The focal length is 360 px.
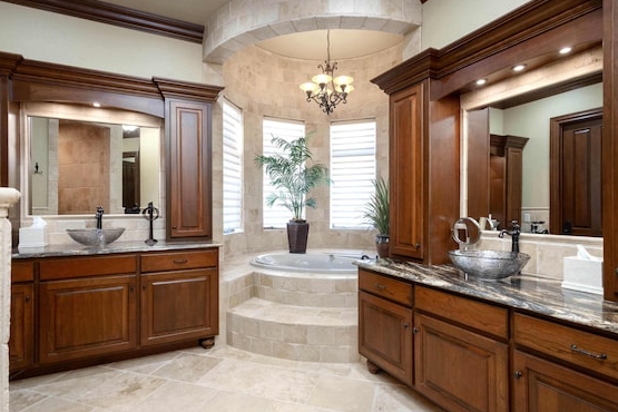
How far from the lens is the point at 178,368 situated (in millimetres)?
2928

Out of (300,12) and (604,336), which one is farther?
(300,12)

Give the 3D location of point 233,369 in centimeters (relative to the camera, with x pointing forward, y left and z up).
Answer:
(289, 60, -130)

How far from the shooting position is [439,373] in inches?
83.5

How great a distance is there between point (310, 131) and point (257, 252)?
2032 millimetres

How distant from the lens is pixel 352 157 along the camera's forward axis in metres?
5.61

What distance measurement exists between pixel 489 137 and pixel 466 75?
472 mm

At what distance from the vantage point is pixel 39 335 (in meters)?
2.69

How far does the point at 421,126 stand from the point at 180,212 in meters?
2.29

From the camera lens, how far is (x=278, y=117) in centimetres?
553

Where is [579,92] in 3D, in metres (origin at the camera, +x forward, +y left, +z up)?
(2.07, -1.54, 0.64)

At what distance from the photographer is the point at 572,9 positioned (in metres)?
1.88

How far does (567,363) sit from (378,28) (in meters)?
2.69

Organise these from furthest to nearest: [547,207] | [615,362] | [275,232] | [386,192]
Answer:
[275,232]
[386,192]
[547,207]
[615,362]

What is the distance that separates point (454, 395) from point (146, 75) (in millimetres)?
3612

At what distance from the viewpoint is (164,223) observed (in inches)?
143

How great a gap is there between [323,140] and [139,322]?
12.3 feet

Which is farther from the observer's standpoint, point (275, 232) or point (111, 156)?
point (275, 232)

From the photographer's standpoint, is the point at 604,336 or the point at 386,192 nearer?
the point at 604,336

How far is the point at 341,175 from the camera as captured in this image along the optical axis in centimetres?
566

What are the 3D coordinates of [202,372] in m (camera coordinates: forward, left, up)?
(2.84, 0.84, -1.31)

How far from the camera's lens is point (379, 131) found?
540 cm

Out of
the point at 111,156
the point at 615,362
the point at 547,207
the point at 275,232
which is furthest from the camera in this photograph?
the point at 275,232
